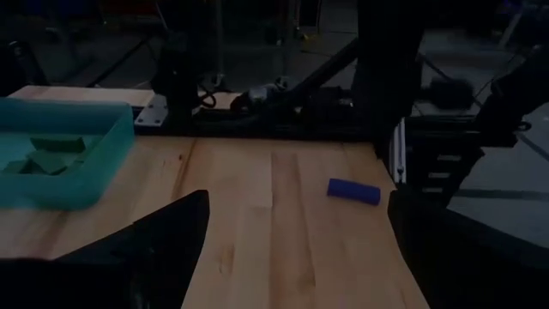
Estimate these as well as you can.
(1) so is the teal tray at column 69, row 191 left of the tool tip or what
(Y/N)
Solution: Y
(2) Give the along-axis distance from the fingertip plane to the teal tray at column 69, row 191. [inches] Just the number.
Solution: 8.7
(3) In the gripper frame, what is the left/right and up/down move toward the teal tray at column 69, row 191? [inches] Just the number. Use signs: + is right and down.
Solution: [-10.9, 4.3]
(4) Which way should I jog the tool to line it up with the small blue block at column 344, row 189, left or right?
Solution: right
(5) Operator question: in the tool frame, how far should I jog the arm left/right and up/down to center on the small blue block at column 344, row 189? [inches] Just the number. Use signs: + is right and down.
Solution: [3.5, 5.1]
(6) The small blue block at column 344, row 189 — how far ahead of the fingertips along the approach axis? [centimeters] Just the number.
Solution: 27.6
